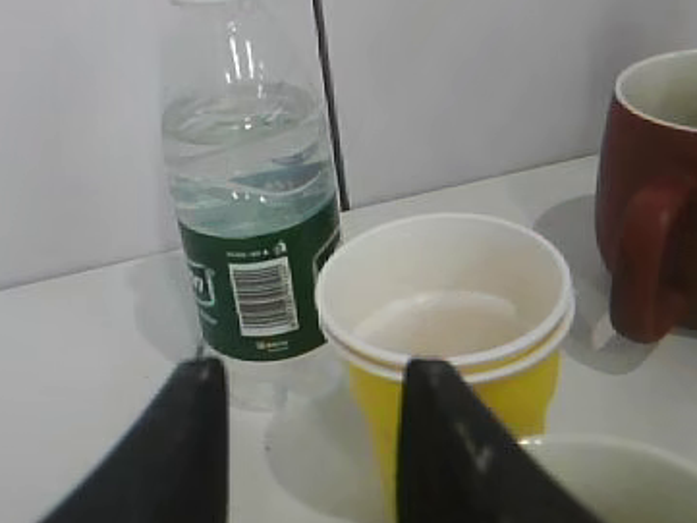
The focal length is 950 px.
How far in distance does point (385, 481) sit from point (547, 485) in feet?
0.722

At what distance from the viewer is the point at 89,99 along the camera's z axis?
415 mm

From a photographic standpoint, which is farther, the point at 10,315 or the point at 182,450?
the point at 10,315

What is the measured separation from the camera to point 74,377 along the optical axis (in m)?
0.386

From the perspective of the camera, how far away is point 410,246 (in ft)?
1.001

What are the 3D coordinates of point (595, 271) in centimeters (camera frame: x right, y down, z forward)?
(10.4, 0.3, 41.4)

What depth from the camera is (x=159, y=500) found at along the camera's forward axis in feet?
0.279

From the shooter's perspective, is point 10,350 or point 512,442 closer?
point 512,442

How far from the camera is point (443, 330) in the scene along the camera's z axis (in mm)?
302

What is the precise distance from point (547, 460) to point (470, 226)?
99 mm

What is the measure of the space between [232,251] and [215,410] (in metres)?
0.219

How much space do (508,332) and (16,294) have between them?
25.4 cm

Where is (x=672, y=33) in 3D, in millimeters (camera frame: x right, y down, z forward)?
(163, -115, 485)

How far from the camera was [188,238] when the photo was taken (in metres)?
0.330

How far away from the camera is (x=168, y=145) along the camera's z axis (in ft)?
1.054

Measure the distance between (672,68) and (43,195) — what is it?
27.9cm

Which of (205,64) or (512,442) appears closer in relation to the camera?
(512,442)

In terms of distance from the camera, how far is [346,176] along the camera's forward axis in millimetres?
474

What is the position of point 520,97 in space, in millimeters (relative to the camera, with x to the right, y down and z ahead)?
(86, -83, 479)

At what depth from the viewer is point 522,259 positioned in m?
0.292

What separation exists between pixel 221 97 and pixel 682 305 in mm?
184

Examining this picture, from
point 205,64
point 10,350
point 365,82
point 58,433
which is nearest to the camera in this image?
point 205,64

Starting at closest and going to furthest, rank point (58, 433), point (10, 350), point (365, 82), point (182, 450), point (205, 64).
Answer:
1. point (182, 450)
2. point (205, 64)
3. point (58, 433)
4. point (10, 350)
5. point (365, 82)
